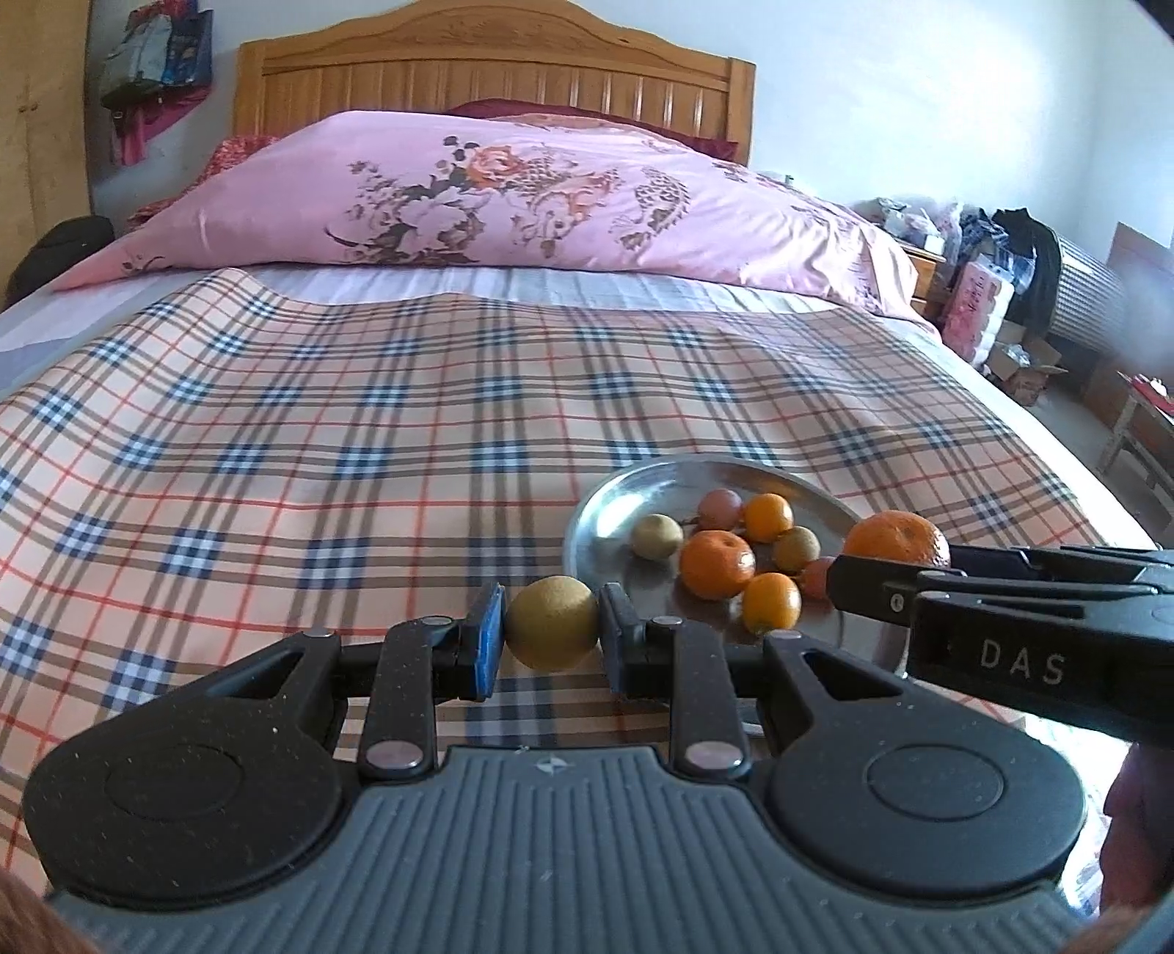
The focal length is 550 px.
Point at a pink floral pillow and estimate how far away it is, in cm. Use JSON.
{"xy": [514, 199], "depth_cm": 77.7}
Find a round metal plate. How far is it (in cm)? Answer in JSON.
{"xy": [624, 507], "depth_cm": 33.9}
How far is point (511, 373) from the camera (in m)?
0.492
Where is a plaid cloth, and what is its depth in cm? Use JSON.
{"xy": [294, 456], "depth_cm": 37.9}
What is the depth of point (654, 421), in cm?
44.3
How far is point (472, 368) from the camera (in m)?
0.500
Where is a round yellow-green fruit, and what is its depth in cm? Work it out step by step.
Position in the image: (552, 622)
Opposite edges: (550, 577), (552, 670)
Apparent span = sqrt((552 - 550)^2 + (670 - 577)^2) = 93 px
Physical span: about 2.4 cm
Depth = focal length * physical span / apparent span = 550 * 2.4 / 93 = 14.2 cm
